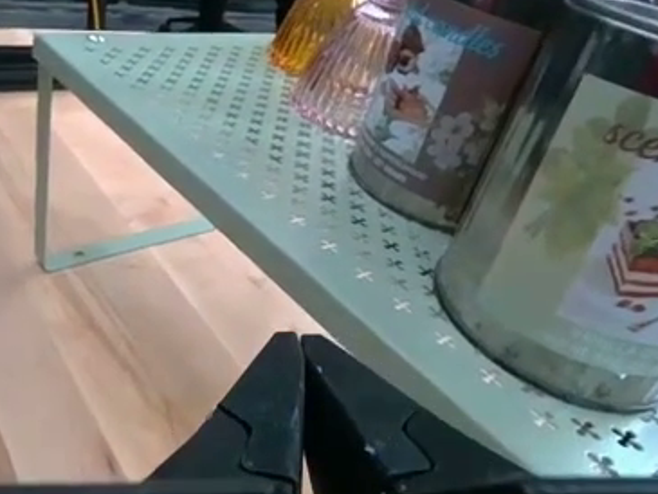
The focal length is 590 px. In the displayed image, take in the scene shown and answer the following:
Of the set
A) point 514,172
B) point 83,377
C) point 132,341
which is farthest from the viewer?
point 132,341

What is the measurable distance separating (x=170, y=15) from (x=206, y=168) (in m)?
3.56

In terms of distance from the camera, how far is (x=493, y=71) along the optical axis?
19.5 cm

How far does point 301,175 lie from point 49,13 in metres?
3.62

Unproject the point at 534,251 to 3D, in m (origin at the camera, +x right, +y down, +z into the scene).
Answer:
(0.051, 0.001, 0.153)

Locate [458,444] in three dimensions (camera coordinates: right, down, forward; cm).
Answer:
(1.4, 2.2, 6.7)

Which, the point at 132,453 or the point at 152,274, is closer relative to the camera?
the point at 132,453

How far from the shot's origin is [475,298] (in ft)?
0.56

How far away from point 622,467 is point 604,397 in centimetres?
1.9

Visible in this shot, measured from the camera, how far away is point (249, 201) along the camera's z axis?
0.668 ft

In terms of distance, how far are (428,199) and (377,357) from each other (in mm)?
78

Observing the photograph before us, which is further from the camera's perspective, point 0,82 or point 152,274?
point 0,82

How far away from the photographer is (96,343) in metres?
0.33

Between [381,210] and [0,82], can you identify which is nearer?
[381,210]

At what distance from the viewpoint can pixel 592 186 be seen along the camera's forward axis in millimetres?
140

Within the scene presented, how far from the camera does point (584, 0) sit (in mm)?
144

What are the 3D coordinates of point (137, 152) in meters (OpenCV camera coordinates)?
(-0.078, -0.039, 0.230)

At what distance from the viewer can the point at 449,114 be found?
0.21m

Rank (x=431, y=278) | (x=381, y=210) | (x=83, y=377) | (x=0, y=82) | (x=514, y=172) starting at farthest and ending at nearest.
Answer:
(x=0, y=82)
(x=83, y=377)
(x=381, y=210)
(x=431, y=278)
(x=514, y=172)

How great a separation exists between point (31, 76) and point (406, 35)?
0.49 metres

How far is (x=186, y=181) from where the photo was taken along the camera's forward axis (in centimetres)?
21.2

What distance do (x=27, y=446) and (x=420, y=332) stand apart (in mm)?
204

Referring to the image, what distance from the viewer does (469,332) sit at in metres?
0.17
